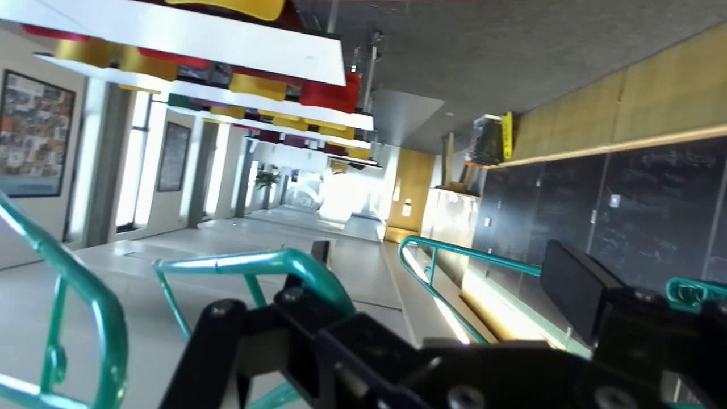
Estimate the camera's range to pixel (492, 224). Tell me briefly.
About 5.29 m.

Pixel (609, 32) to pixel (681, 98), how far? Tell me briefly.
About 0.62 m, straight-line.

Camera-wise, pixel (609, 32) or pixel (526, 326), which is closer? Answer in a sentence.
The nearer one is pixel (609, 32).

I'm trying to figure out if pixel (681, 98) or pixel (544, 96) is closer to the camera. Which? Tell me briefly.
Pixel (681, 98), I think.

